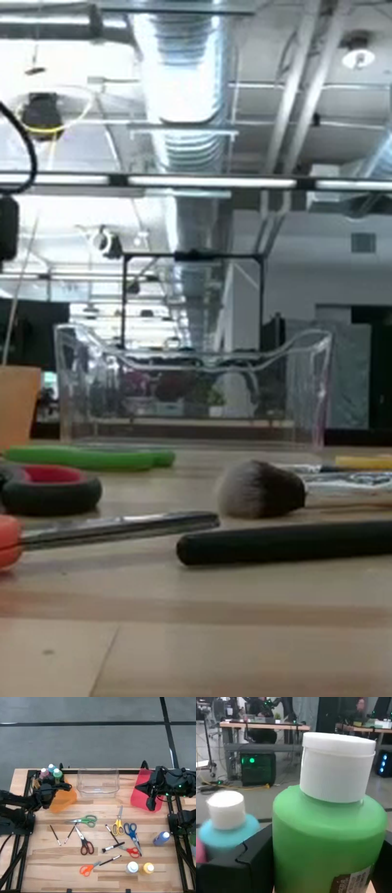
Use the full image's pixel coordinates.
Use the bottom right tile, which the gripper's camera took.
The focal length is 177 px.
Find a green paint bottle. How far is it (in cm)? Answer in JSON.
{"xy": [329, 839], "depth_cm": 5.9}
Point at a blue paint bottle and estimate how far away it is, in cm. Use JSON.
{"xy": [228, 825], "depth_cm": 14.2}
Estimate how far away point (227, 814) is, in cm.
13.9
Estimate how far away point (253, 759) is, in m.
2.48
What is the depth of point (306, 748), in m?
0.06
